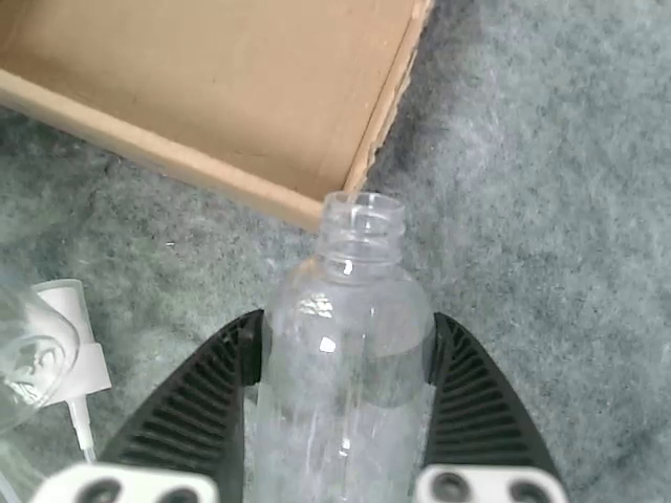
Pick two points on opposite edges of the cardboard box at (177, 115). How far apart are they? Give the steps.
Physical size ≈ 12.5 cm
Endpoints: (28, 115), (393, 115)
Size in pixels = 393 - 28 = 365 px
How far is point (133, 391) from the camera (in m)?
0.173
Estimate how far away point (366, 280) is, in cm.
11.8
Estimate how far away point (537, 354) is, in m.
0.183
